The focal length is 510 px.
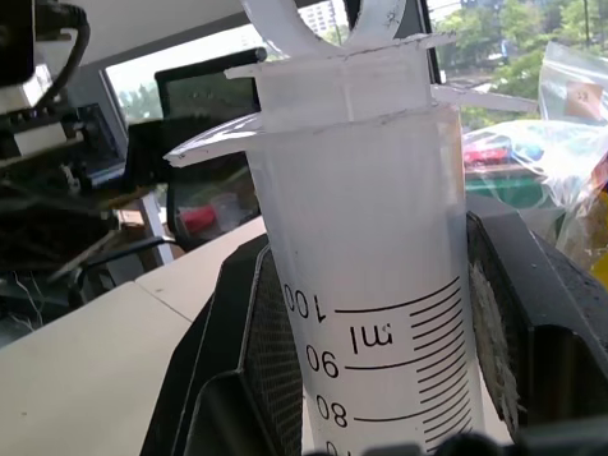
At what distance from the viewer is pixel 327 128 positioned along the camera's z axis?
0.232 ft

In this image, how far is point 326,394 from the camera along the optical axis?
88 mm

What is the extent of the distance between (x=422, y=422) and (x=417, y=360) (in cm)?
1.2

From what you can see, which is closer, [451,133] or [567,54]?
[451,133]

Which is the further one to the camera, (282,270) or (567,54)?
(567,54)

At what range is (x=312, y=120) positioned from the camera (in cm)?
7.4

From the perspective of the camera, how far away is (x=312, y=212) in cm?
7.6

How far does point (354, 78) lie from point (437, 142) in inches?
0.60

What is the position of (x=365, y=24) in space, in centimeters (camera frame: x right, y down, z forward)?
(0.9, -2.9, 7.0)

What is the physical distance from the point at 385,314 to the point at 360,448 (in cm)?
2.7

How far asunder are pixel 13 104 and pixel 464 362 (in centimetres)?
16.2

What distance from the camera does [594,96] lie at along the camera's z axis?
352 mm

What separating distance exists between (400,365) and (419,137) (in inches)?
1.44

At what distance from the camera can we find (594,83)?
0.351 m

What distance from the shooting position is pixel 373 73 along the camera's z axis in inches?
2.72

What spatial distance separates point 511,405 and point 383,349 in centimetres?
2.0

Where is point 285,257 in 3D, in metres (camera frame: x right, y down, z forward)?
(-0.003, 0.005, 0.082)

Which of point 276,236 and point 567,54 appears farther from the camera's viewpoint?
point 567,54

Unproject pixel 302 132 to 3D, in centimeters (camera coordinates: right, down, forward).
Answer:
(0.0, -1.4, 7.2)

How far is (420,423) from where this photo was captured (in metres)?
0.085

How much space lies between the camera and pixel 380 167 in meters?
0.072
